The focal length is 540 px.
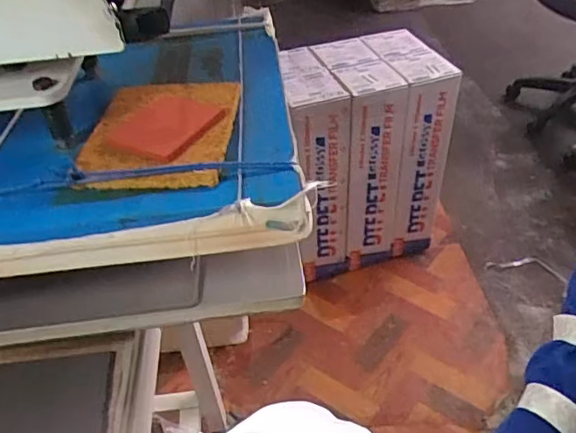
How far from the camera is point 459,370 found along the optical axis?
149.6 centimetres

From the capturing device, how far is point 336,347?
157.4 cm

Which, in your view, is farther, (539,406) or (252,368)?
(252,368)

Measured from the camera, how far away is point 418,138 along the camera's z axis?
1.538m

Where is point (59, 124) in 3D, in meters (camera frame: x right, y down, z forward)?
(-0.229, -0.093, 0.541)

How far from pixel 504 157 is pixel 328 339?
1.230 meters

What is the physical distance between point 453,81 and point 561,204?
2.825 ft

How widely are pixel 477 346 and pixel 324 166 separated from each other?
2.234 feet

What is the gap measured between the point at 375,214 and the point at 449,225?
16.23 inches

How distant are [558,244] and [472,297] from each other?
0.392m

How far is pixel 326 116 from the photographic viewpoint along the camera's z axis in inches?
53.66

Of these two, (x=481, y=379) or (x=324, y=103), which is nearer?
(x=324, y=103)

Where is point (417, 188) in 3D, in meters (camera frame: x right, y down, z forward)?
(0.399, -0.088, 1.668)

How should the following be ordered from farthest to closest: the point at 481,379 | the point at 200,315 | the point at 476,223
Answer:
the point at 476,223
the point at 481,379
the point at 200,315

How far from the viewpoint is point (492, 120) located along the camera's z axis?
2.510m

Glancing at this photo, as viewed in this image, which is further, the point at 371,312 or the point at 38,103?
the point at 371,312

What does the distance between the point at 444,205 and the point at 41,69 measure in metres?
1.708

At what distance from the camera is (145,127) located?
20.82 inches

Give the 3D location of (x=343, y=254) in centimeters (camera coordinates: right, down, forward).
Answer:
(18.0, 12.3, 174.4)

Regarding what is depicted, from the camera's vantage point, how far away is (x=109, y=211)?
461 mm

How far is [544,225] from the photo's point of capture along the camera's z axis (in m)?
1.943

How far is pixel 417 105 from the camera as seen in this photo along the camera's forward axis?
1456 mm

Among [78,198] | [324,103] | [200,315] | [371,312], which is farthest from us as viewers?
[371,312]
